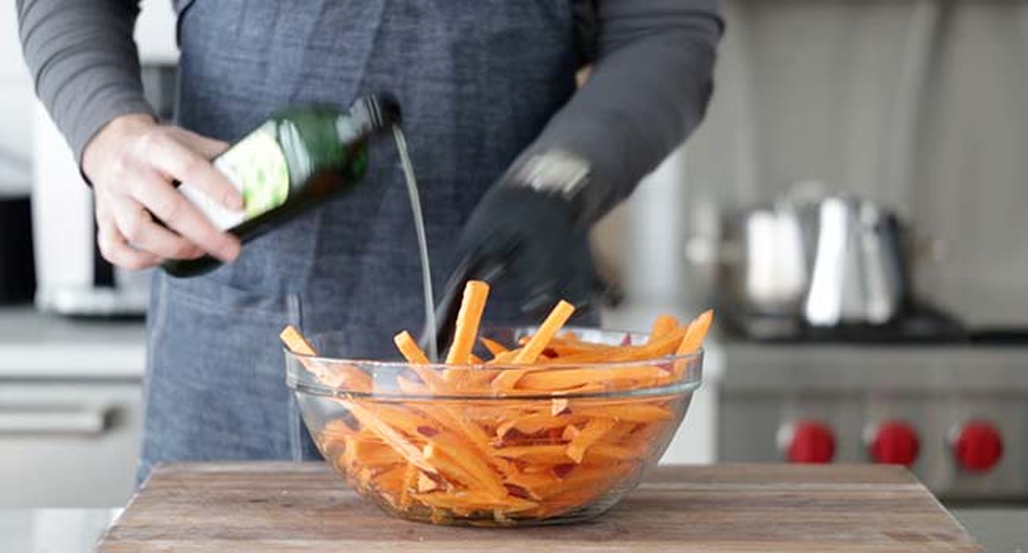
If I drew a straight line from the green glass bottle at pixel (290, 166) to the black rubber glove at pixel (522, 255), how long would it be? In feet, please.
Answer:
0.6 ft.
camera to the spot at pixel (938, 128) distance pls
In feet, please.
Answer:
11.8 ft.
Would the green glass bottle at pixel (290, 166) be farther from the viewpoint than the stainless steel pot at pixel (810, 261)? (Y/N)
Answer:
N.
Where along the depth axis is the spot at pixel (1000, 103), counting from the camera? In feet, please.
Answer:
11.8 ft.
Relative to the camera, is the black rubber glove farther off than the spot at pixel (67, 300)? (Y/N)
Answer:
N.
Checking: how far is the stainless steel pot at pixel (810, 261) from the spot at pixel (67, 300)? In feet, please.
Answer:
3.1 ft.
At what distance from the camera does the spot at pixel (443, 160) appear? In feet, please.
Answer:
7.1 ft.
